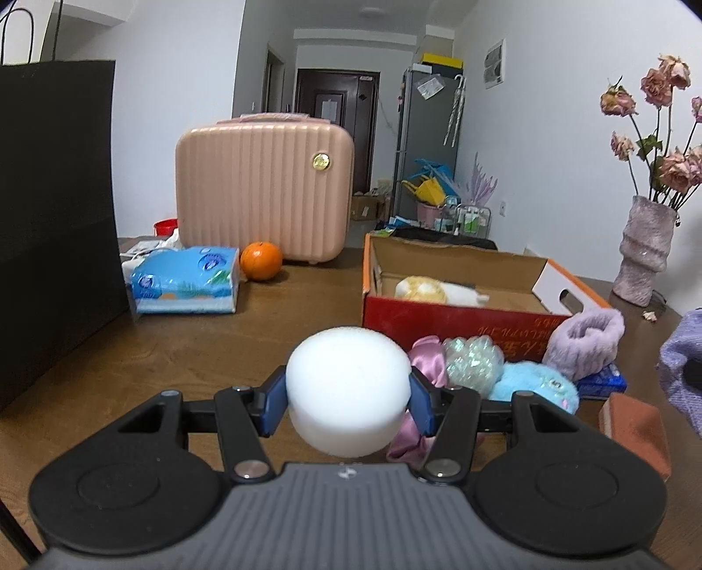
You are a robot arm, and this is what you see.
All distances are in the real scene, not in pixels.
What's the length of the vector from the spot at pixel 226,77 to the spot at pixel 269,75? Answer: approx. 4.1 feet
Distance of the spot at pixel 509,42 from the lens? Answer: approx. 4.7 feet
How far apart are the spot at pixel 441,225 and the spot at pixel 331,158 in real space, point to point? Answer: approx. 6.7 feet
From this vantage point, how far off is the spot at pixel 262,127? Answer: approx. 1.5 feet
